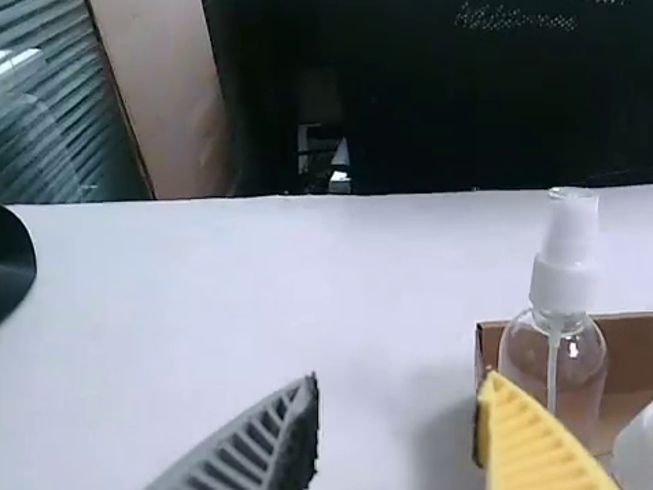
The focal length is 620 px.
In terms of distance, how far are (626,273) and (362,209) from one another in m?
0.214

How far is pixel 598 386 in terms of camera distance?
247 millimetres

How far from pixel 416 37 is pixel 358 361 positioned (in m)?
0.353

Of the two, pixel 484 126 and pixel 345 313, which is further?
pixel 484 126

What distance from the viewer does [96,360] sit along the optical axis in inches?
16.03

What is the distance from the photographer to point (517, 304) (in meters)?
0.406

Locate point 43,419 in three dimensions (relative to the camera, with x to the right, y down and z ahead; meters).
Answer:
(-0.164, 0.101, 0.371)

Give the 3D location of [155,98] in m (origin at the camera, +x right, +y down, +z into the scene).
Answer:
(-0.340, -0.294, 1.274)

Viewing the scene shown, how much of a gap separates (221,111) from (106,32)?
17.78 inches

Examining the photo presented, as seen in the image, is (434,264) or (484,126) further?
(484,126)

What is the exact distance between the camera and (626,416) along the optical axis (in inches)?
12.28

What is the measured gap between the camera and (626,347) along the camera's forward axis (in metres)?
0.312

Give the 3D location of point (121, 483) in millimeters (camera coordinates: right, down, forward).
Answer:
(-106, 124, 328)

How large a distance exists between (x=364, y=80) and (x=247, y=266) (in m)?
0.286

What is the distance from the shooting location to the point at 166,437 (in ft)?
1.144

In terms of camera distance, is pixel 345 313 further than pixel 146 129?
No

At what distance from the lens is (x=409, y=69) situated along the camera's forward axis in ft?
2.056

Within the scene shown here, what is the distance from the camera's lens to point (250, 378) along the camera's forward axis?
37.9 cm

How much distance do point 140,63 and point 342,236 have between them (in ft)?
2.886

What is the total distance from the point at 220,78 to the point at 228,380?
1.304m

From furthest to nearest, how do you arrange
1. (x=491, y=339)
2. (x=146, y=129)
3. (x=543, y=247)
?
(x=146, y=129), (x=491, y=339), (x=543, y=247)

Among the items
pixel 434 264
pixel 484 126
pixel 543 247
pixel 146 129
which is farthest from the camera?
pixel 146 129

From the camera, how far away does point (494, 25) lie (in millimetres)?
565
